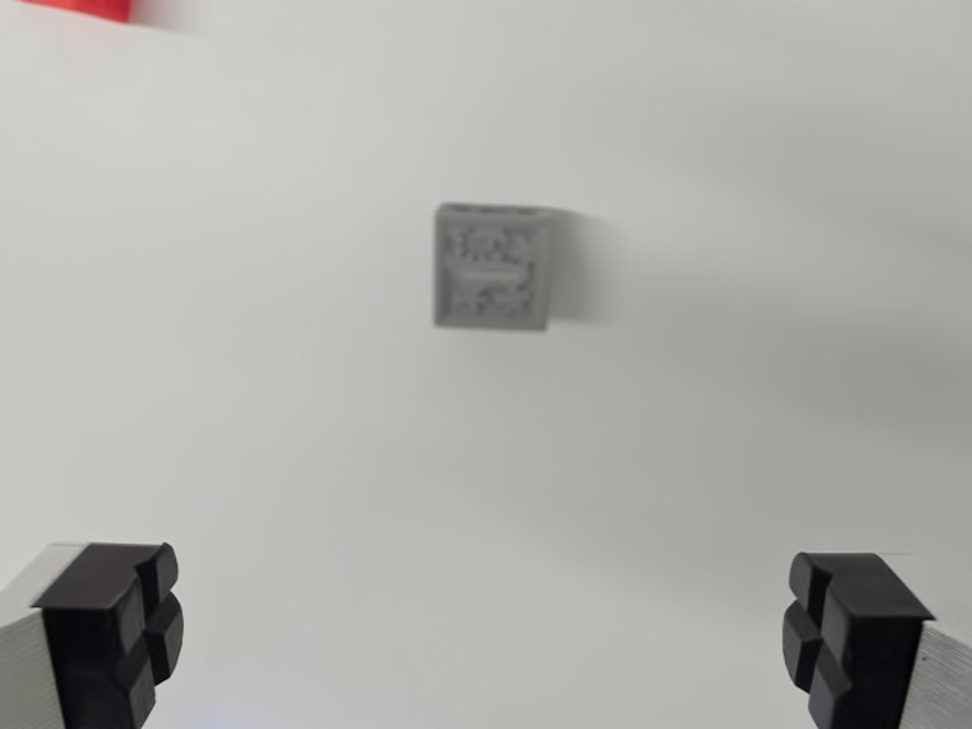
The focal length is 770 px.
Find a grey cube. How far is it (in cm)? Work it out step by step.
Location: (494, 251)
Endpoints: (436, 264), (549, 269)
Size in pixels = sqrt((549 - 436)**2 + (269 - 264)**2) = 113 px
Physical size ~ 5.3 cm
Distance = focal length * physical size / size in pixels = 770 * 5.3 / 113 = 36.1 cm
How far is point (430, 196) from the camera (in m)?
0.395
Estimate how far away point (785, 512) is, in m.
0.443
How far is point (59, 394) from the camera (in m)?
0.426
